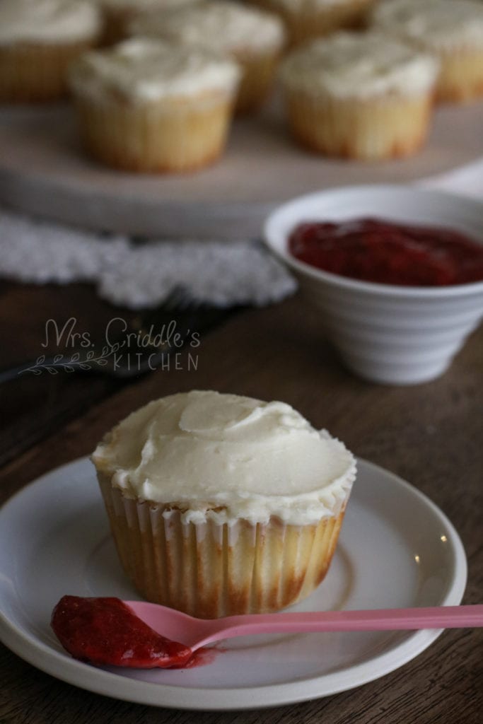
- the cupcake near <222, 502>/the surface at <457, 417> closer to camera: the cupcake near <222, 502>
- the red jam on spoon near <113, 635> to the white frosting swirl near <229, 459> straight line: 54mm
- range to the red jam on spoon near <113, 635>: 362mm
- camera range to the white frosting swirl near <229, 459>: 381mm
